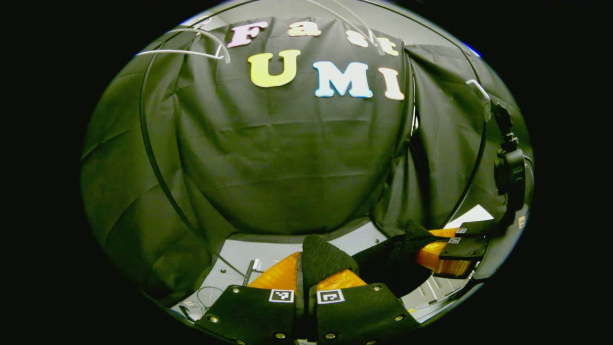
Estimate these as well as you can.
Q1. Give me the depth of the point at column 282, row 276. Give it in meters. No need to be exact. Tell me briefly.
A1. Looks like 0.09 metres.

